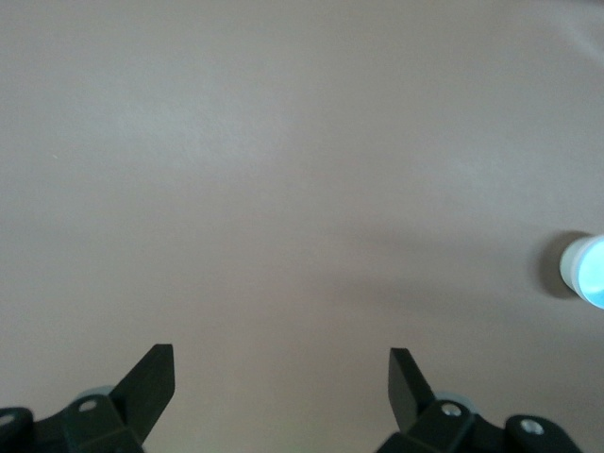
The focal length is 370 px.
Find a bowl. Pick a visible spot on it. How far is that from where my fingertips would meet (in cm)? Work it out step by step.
Where the fingertips would meet: at (282, 368), depth: about 16.4 cm
Bowl: at (587, 272), depth: about 57.4 cm
Ahead = object depth - fingertip depth = 57.4 - 16.4 = 41.0 cm
Right of the fingertips: about 45.8 cm
Down from the fingertips: about 0.4 cm
Distance = sqrt(ahead^2 + right^2 + down^2) = sqrt(41.0^2 + 45.8^2 + 0.4^2) = 61.5 cm
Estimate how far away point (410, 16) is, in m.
0.567
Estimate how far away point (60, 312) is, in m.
0.622
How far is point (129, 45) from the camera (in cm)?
56.8
